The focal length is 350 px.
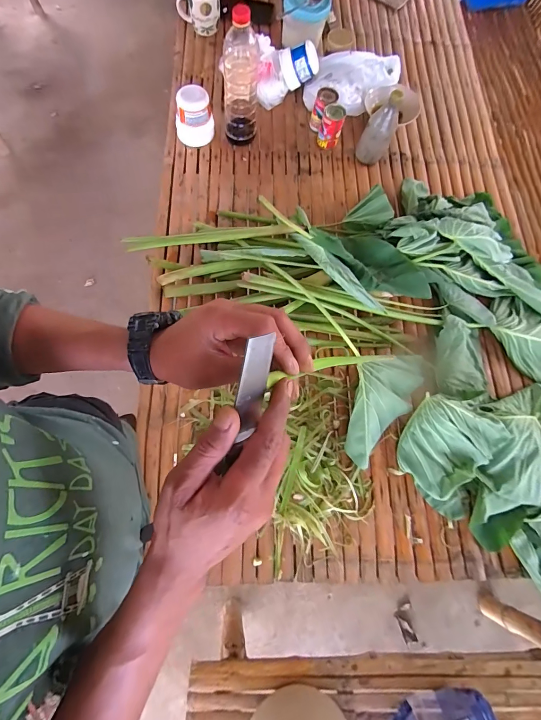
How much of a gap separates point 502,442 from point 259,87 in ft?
3.14

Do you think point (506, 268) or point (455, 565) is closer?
point (455, 565)

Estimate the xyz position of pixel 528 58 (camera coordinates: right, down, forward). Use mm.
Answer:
(1166, -1380, 1549)

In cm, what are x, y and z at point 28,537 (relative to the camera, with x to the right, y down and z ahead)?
(-17.4, 12.5, 24.8)

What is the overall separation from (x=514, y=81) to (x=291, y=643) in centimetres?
244.0

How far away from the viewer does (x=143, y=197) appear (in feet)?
5.36

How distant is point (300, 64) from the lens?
814 millimetres

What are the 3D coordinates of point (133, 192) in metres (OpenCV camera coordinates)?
(-0.693, -0.846, 1.631)

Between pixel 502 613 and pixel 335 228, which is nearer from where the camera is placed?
pixel 335 228

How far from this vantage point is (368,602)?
4.443 ft

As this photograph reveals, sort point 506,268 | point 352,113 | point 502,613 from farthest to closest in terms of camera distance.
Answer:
point 502,613 → point 352,113 → point 506,268

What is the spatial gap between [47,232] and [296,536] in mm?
1800

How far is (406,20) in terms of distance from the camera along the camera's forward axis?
99.5cm

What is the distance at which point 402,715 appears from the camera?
2.954 feet

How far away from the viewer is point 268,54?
2.671 feet

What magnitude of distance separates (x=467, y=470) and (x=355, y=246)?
0.48 metres

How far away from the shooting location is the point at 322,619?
1345mm

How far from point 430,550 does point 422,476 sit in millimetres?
126

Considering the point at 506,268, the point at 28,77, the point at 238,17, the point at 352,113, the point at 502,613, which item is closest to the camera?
the point at 238,17

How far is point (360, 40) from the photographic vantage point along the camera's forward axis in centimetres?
98.2

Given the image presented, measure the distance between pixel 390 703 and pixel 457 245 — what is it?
107.3 cm

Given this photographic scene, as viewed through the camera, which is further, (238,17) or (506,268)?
(506,268)

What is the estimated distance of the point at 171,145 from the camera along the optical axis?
82.4 centimetres
